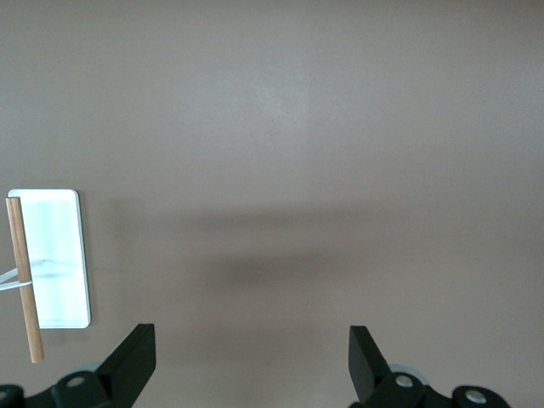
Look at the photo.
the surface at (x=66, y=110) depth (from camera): 508 mm
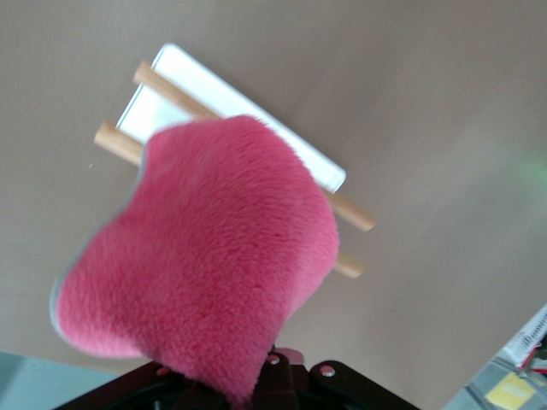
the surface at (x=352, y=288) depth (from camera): 484 mm
